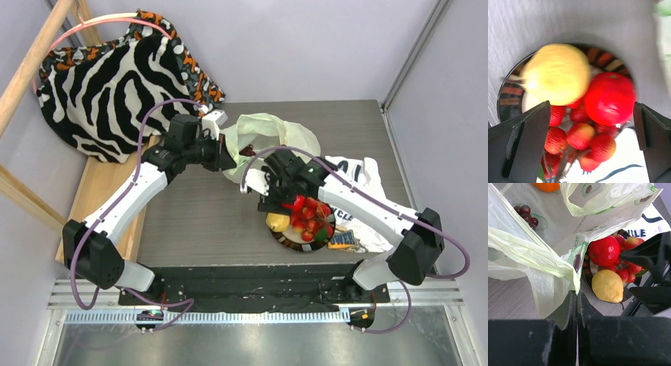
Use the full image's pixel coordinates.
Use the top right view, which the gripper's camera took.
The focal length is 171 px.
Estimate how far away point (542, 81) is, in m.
0.173
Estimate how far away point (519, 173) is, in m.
0.090
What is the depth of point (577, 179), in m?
0.362
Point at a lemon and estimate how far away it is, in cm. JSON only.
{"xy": [556, 74], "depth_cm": 17.8}
